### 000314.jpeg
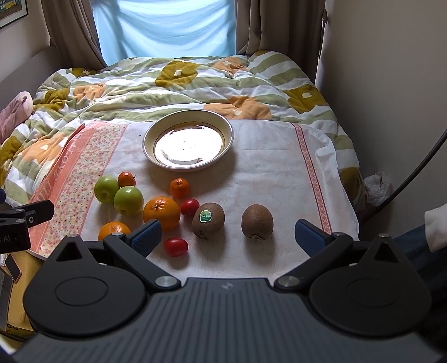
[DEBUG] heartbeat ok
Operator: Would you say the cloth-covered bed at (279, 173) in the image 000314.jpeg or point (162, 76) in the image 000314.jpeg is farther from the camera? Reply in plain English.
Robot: Of the cloth-covered bed at (279, 173) in the image 000314.jpeg and point (162, 76) in the image 000314.jpeg, the one farther from the camera is point (162, 76) in the image 000314.jpeg.
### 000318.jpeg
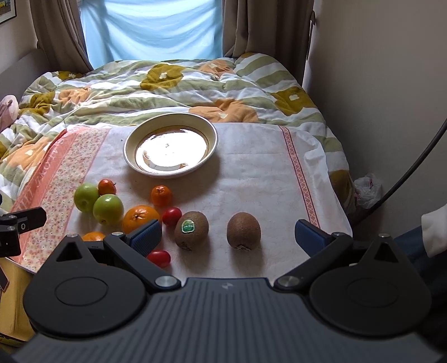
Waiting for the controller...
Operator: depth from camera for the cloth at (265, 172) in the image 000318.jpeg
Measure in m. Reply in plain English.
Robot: The distance from the camera to the cloth at (265, 172) in the image 000318.jpeg is 0.409 m.
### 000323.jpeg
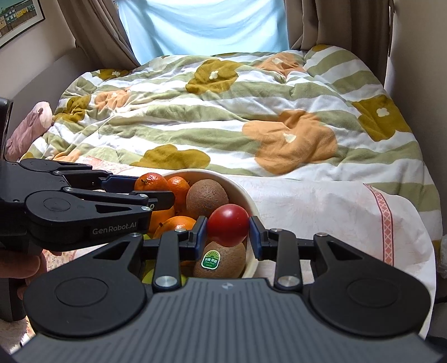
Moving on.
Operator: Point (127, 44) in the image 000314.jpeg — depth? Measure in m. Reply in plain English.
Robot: Looking through the camera, point (127, 44) in the image 000314.jpeg is about 1.358 m away.
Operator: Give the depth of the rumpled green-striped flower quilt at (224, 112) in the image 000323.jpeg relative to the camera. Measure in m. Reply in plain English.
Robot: The range from the camera to the rumpled green-striped flower quilt at (224, 112) in the image 000323.jpeg is 0.714 m.
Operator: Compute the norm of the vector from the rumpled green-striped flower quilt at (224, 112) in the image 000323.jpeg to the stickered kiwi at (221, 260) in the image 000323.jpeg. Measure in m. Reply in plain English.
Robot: In the real scene, the rumpled green-striped flower quilt at (224, 112) in the image 000323.jpeg and the stickered kiwi at (221, 260) in the image 000323.jpeg are separated by 0.599 m, point to point.
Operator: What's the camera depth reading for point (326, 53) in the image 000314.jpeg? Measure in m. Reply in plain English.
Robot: Point (326, 53) in the image 000314.jpeg appears at a camera distance of 1.145 m.
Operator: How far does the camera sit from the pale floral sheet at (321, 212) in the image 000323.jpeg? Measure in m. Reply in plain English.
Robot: Measured from the camera, the pale floral sheet at (321, 212) in the image 000323.jpeg is 0.248 m away.
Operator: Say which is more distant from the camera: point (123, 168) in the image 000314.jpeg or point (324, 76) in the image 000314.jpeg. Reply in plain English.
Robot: Between point (123, 168) in the image 000314.jpeg and point (324, 76) in the image 000314.jpeg, the more distant from the lens is point (324, 76) in the image 000314.jpeg.
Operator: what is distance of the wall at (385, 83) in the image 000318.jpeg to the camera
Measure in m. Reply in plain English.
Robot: Looking through the camera, the wall at (385, 83) in the image 000318.jpeg is about 0.608 m away.
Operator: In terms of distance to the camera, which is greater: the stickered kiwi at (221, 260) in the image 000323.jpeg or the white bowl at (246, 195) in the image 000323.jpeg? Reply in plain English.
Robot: Given the stickered kiwi at (221, 260) in the image 000323.jpeg and the white bowl at (246, 195) in the image 000323.jpeg, the farther one from the lens is the white bowl.
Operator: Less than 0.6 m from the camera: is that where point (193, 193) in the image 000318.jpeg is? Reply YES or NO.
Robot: YES
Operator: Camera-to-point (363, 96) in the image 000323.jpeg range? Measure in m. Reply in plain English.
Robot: The camera depth at point (363, 96) in the image 000323.jpeg is 0.650 m.
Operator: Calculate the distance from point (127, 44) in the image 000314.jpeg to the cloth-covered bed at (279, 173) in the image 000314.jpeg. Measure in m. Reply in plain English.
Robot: Between point (127, 44) in the image 000314.jpeg and the cloth-covered bed at (279, 173) in the image 000314.jpeg, the distance is 1.700 m.
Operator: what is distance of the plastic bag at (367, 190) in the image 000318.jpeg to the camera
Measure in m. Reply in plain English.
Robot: From the lens, the plastic bag at (367, 190) in the image 000318.jpeg is about 0.718 m away.
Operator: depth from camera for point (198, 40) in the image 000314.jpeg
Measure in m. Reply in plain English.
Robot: The distance from the camera to point (198, 40) in the image 000314.jpeg is 1.394 m.
